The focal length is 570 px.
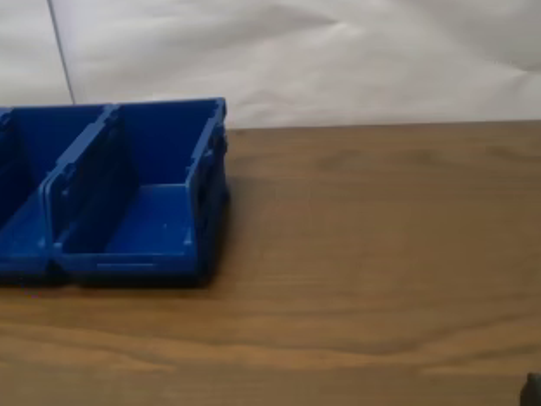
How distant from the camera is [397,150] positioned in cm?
55.8

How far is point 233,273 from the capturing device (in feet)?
1.328

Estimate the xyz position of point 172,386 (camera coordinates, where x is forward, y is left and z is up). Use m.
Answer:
(0.318, 0.055, -0.103)

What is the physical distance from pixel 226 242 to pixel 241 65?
0.223 meters

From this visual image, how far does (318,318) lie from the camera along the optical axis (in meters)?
0.359

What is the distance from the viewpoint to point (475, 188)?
48.6cm

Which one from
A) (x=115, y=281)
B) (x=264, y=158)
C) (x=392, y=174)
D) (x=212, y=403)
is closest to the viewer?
(x=212, y=403)

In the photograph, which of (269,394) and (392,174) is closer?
(269,394)

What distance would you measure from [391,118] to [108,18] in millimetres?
308

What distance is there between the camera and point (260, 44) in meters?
0.569

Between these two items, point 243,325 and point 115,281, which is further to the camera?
point 115,281

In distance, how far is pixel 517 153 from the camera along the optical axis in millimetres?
538

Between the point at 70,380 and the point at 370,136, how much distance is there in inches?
15.09

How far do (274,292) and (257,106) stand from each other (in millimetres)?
275

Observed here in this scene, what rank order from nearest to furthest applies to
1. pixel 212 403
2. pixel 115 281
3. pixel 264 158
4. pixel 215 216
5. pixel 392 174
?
pixel 212 403, pixel 115 281, pixel 215 216, pixel 392 174, pixel 264 158

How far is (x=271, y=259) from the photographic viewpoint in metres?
0.417

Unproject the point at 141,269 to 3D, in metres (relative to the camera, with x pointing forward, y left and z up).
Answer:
(0.370, 0.085, -0.044)

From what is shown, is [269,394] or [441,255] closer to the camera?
[269,394]

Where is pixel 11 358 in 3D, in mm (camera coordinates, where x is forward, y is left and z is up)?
(344, 159, -95)

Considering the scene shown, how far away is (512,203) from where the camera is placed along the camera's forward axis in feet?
1.512

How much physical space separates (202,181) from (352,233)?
0.419 ft

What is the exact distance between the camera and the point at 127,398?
31.2cm

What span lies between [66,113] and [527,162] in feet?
1.363
